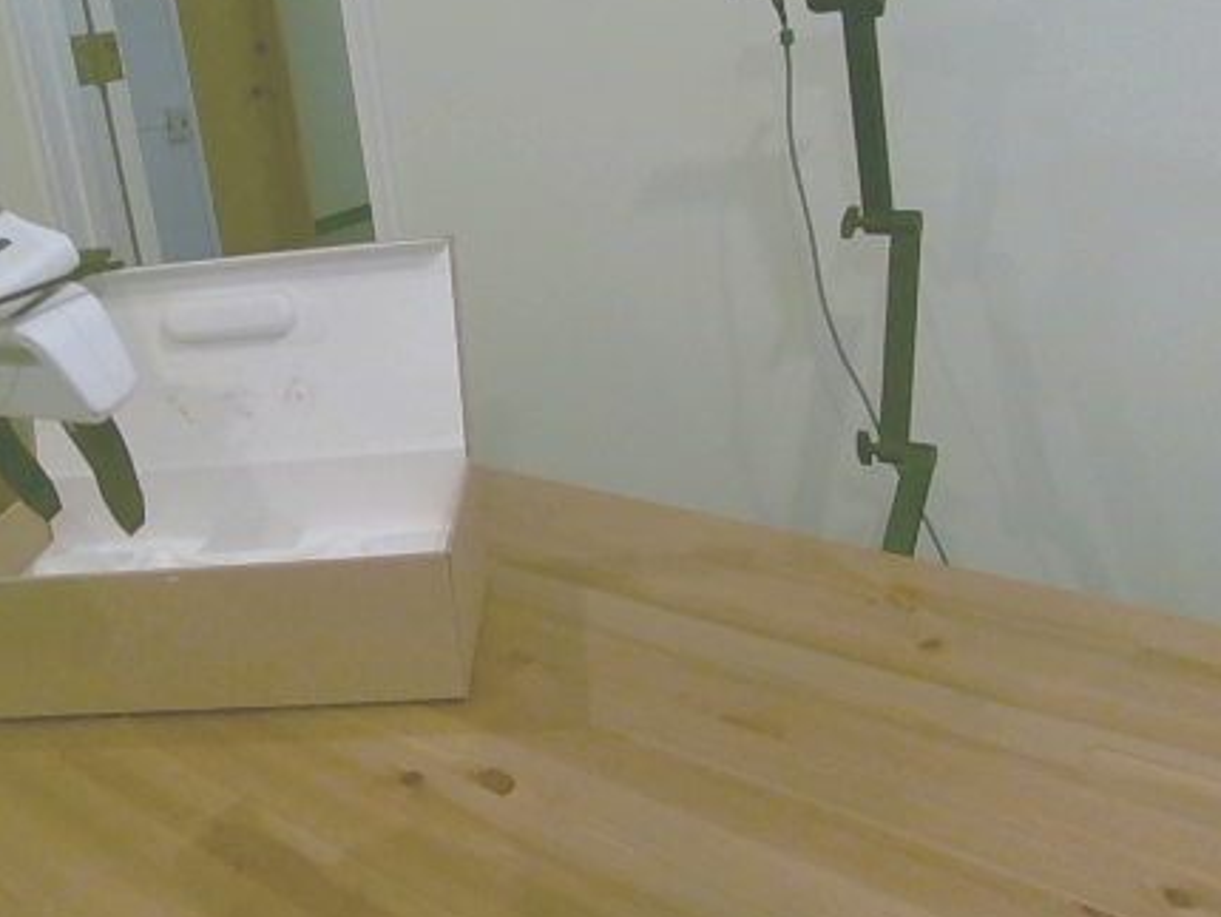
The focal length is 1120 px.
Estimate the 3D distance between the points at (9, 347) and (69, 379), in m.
0.05
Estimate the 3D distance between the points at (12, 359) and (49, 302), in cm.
5.4
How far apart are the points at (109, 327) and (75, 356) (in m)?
0.03
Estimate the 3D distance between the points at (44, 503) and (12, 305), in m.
0.21
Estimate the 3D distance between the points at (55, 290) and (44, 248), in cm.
2.5
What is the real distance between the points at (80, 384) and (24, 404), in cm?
6.9
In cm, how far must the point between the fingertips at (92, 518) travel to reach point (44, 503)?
4.2
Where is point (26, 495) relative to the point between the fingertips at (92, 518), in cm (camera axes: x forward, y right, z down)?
0.6, -4.6, -1.4
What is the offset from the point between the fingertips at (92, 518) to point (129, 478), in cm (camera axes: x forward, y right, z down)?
-3.9, 3.6, -3.3
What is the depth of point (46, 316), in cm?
61.7
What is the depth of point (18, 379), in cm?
65.8
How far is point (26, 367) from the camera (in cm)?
64.6
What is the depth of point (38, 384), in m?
0.65
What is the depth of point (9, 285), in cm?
60.5
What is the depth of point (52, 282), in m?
0.63
